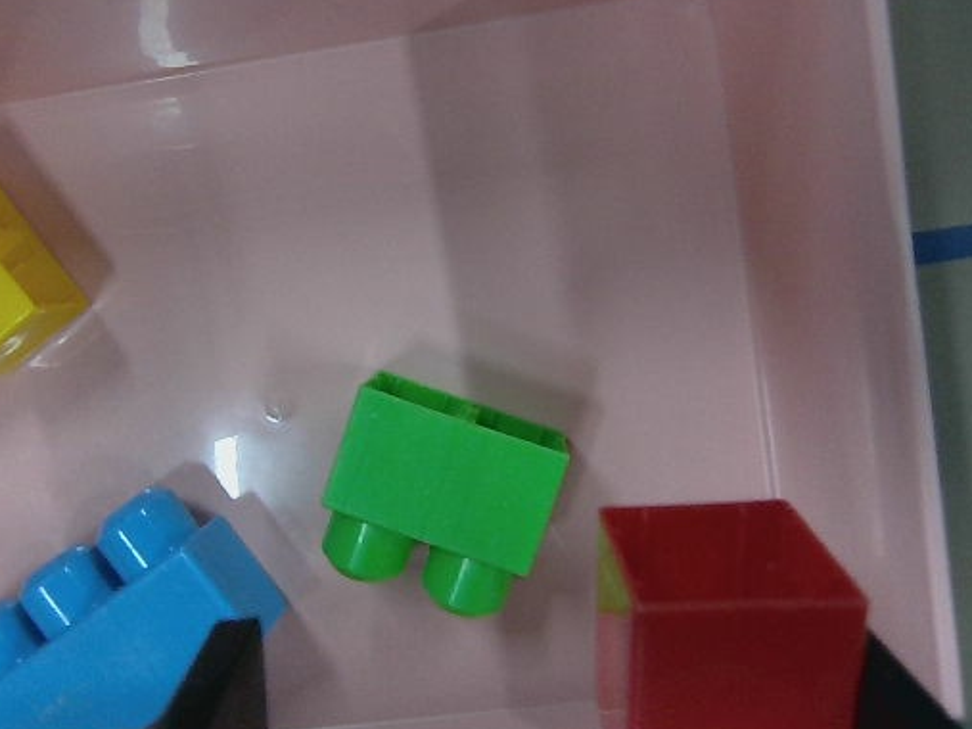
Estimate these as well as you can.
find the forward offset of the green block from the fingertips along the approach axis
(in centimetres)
9.6 cm
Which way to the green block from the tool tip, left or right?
left
